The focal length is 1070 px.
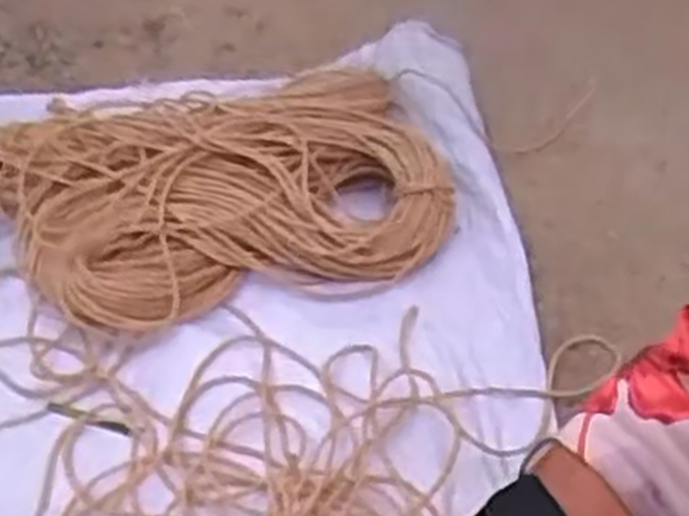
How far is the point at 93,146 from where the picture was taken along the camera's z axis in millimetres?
1264

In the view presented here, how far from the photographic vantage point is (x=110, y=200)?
47.99 inches

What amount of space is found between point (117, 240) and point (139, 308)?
0.090m

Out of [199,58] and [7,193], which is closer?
[7,193]

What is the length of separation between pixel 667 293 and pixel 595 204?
5.82 inches

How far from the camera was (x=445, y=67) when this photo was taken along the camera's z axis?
1.358 m

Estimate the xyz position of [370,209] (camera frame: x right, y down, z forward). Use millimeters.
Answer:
(32, -58, 1278)

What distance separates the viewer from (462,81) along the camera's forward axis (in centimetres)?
134.5

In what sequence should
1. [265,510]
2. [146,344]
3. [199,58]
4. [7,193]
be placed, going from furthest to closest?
[199,58]
[7,193]
[146,344]
[265,510]

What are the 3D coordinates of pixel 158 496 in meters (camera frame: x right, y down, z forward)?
(-0.172, 0.222, 1.023)

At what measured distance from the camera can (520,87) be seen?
1515 millimetres

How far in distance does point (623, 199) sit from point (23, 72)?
0.850 m

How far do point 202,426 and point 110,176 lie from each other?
13.11 inches

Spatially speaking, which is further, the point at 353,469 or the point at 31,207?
the point at 31,207

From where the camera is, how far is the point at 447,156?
128.4 cm

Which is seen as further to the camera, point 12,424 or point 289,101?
point 289,101

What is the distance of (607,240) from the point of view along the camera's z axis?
1.209 metres

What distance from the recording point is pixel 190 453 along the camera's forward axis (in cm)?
104.9

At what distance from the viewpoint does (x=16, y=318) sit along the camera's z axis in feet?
3.866

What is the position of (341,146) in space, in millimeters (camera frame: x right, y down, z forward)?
(-3, -129, 1240)

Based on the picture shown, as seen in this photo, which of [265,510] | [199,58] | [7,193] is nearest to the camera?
[265,510]

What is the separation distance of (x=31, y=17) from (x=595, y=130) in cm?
86.2

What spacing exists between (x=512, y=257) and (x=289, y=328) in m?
0.255
